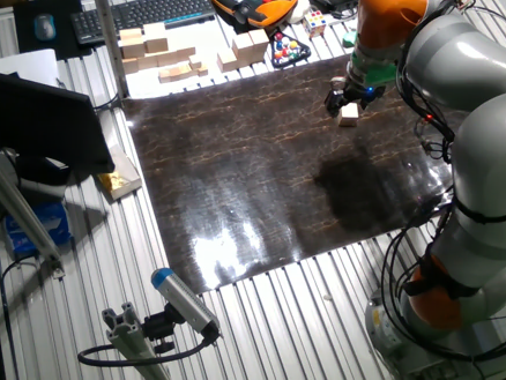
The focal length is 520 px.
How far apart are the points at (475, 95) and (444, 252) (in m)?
0.279
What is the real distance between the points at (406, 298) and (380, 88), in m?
0.520
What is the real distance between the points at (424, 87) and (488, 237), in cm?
26.4
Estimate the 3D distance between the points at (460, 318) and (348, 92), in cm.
55.9
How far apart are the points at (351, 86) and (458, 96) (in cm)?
39.0
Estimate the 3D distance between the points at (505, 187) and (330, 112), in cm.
62.4
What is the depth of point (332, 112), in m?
1.307
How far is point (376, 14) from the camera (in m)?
0.973
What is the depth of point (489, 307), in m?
0.957
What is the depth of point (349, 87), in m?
1.216
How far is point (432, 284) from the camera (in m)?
0.941
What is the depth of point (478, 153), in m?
0.717
